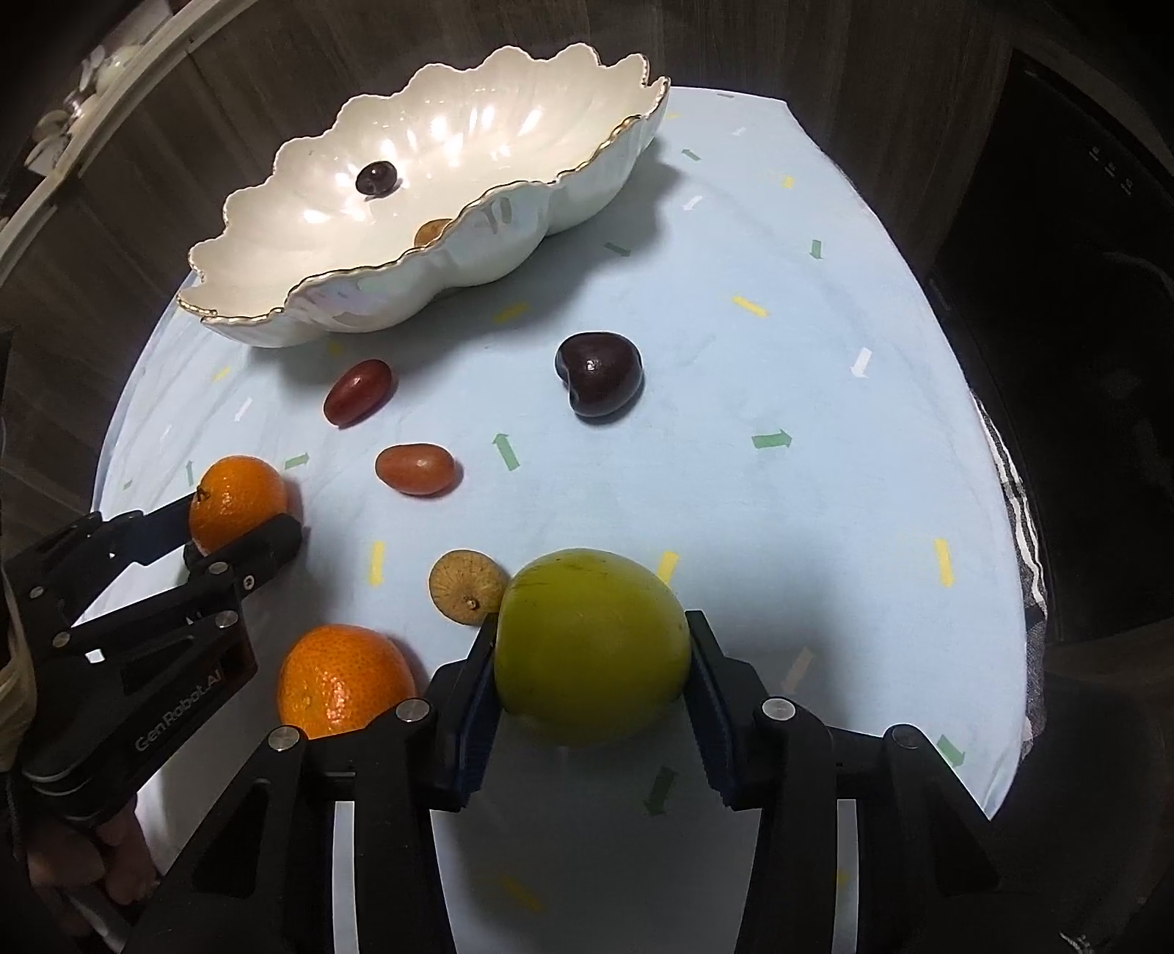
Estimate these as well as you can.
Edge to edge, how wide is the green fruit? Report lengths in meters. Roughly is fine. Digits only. 0.04
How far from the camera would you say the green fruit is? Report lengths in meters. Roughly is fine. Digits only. 0.08
